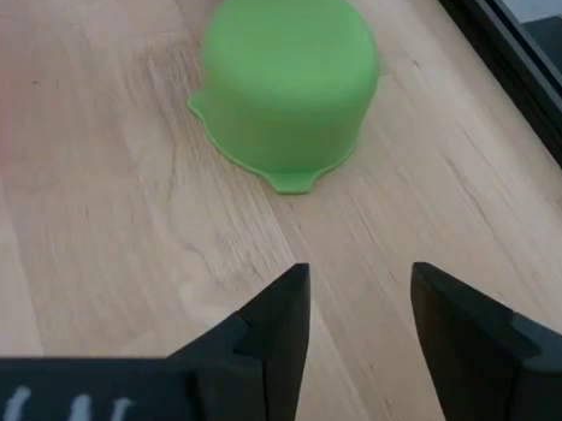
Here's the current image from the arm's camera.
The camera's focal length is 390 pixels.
range to the point at (95, 111) (centimeters) = 17.6
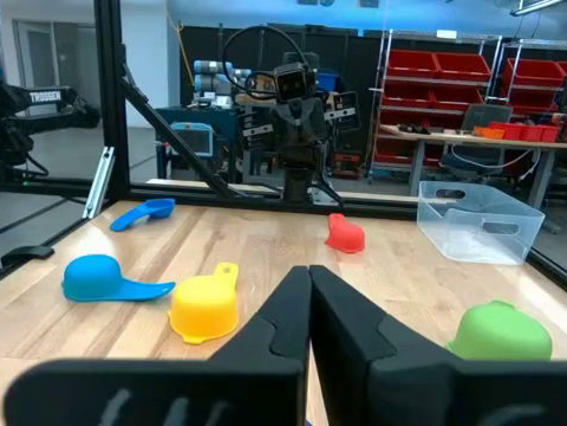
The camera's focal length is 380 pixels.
range to the point at (229, 142) (centimeters) = 260.8
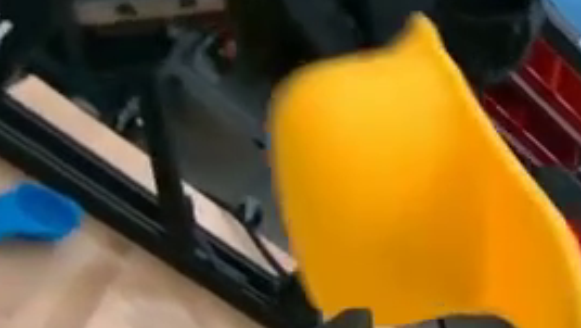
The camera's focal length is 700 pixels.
range to the point at (553, 279) (centimeters) = 11.4
